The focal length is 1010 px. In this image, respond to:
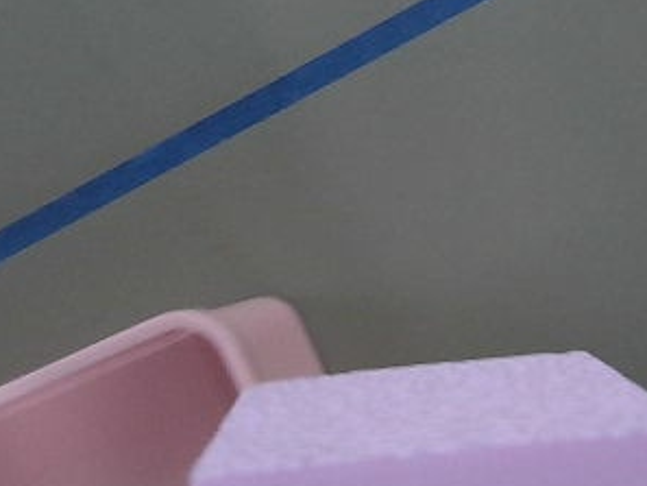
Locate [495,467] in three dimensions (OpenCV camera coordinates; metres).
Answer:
(0.019, 0.025, 0.111)

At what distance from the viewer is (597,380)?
13.2 centimetres

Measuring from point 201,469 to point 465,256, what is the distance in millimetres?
228

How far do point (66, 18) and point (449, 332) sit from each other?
17.0cm

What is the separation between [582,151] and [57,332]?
191 mm

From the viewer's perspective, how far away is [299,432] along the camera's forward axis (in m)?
0.12

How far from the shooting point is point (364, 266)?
0.34 m

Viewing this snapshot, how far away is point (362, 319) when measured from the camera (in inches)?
13.40

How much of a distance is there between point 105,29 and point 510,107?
5.56 inches

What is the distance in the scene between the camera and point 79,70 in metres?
0.35

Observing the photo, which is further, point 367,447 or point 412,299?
point 412,299

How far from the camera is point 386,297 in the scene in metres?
0.34

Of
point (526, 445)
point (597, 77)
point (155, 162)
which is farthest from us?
point (155, 162)

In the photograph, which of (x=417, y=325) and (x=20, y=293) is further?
(x=20, y=293)

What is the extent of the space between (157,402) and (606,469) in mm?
261

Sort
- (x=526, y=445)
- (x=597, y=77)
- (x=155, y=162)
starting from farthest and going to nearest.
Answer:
(x=155, y=162) → (x=597, y=77) → (x=526, y=445)

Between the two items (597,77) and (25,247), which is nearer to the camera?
(597,77)

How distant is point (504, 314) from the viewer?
33.2cm

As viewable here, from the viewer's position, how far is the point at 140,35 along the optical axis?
0.34m

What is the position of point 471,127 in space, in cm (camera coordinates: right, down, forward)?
(4.9, -3.8, 32.8)

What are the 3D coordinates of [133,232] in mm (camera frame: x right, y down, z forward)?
(-65, -4, 351)

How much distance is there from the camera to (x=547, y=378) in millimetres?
135
